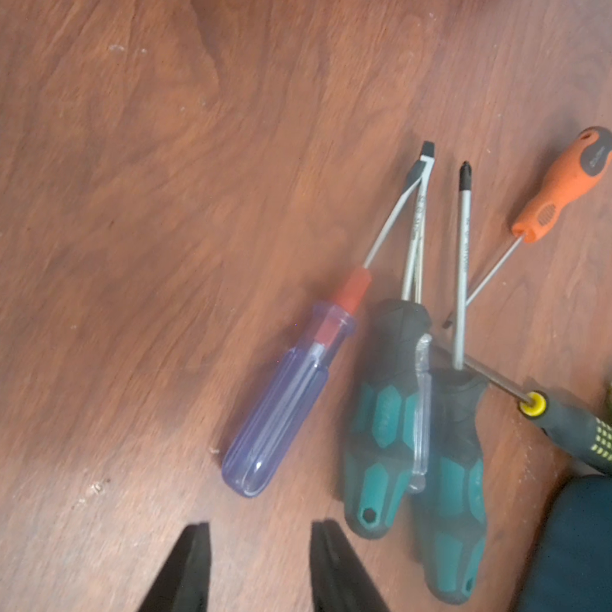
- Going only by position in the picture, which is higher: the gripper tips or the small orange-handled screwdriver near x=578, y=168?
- The small orange-handled screwdriver near x=578, y=168.
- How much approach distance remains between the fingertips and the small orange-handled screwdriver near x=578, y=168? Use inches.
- About 7.1 in.
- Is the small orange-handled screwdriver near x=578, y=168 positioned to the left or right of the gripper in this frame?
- Right.
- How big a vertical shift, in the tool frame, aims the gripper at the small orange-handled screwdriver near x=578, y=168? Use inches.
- Up: 2.1 in.
